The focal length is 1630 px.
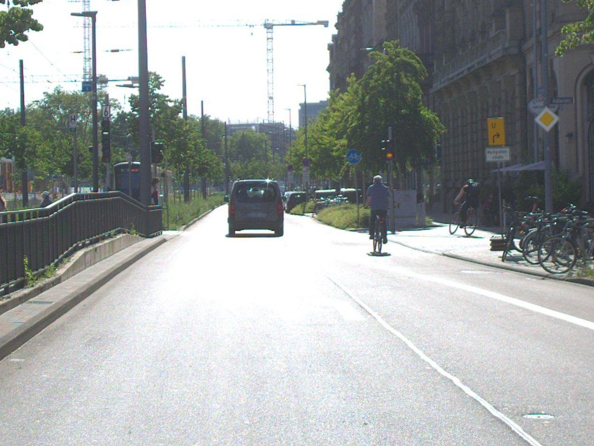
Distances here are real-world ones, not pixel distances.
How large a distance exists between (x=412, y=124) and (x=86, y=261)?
40.2 meters

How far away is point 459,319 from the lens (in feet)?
63.3

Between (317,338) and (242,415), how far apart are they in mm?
5543

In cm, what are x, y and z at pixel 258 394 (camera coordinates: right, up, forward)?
(-29, -127, 1212)

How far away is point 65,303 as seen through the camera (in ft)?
62.8

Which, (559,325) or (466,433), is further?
(559,325)

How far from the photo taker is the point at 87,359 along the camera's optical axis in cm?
1437

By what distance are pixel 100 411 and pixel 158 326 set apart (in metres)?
6.82

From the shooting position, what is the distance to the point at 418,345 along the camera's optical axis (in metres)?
16.1

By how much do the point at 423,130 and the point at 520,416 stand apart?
5390 centimetres

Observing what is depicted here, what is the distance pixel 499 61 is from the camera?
64392 mm

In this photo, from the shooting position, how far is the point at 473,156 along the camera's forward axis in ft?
261

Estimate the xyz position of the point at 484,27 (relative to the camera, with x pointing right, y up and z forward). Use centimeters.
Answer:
(871, 903, 7588)

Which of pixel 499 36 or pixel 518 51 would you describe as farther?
pixel 499 36

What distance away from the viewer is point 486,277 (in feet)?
93.4

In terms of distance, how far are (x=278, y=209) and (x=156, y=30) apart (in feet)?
22.4

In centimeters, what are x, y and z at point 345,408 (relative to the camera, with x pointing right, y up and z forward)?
(33, -128, 1130)

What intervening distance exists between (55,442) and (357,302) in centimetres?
1222

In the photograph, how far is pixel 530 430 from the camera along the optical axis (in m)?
10.4

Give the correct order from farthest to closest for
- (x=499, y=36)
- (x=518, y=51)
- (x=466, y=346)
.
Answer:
1. (x=499, y=36)
2. (x=518, y=51)
3. (x=466, y=346)

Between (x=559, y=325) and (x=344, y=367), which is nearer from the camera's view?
(x=344, y=367)

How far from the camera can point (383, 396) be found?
12.1 meters

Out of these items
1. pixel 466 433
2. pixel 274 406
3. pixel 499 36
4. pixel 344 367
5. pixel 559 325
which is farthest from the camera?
pixel 499 36
